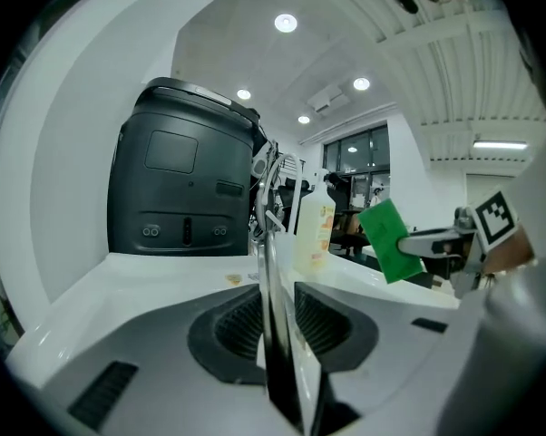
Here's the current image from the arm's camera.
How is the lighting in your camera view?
The scene is brightly lit by ceiling lights.

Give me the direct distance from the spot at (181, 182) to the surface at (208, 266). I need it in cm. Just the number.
27.9

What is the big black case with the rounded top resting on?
A white surface

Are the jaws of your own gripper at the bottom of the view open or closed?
They look closed, with the two dark pads close together around the middle.

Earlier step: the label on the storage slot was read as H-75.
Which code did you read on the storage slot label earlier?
H-75

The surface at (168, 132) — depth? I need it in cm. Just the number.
33.3

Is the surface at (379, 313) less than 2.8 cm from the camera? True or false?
false

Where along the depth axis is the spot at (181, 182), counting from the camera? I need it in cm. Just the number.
38.9

